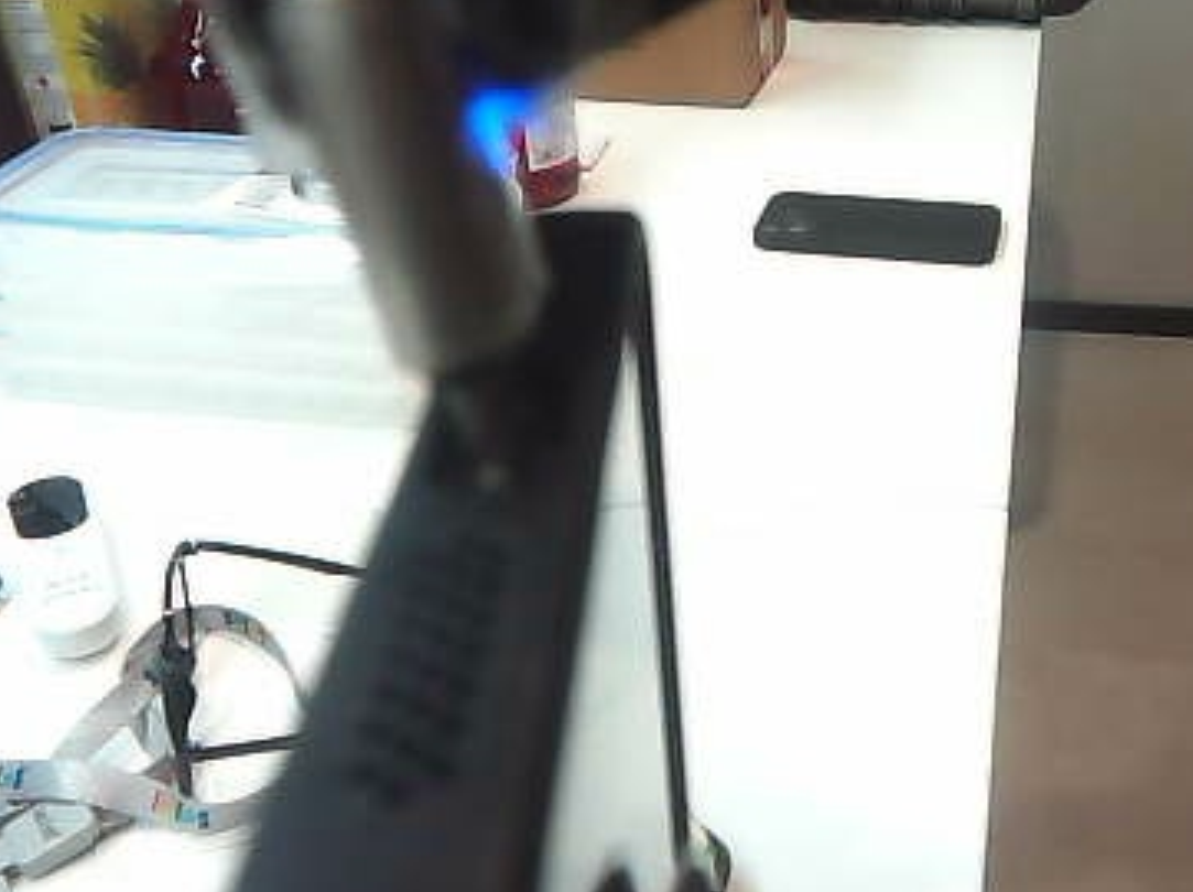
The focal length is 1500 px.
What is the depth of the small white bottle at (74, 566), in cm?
65.7
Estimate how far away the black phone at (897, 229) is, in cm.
101.0
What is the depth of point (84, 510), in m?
0.717
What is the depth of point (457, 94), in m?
0.064
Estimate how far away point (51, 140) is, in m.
0.903
